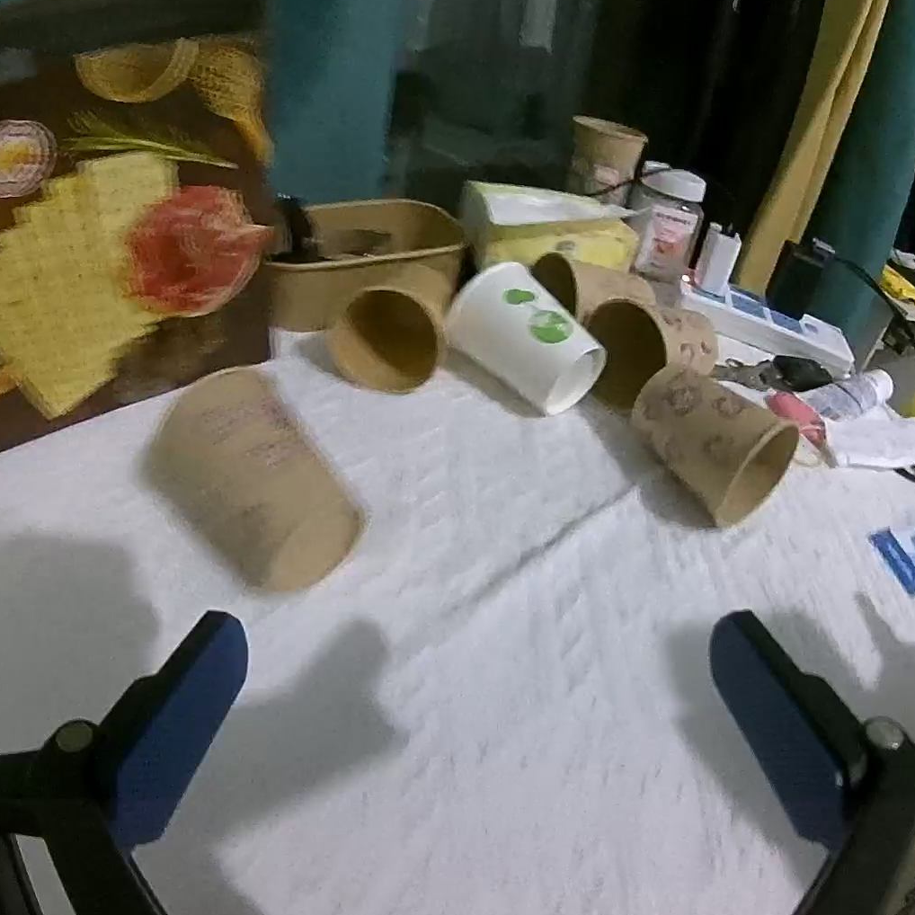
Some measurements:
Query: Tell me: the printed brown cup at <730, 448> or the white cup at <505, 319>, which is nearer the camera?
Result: printed brown cup
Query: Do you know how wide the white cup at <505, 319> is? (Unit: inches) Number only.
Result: 2.4
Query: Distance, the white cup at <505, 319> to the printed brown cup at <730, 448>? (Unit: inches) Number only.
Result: 5.9
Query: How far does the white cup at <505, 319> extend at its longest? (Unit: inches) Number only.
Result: 4.1
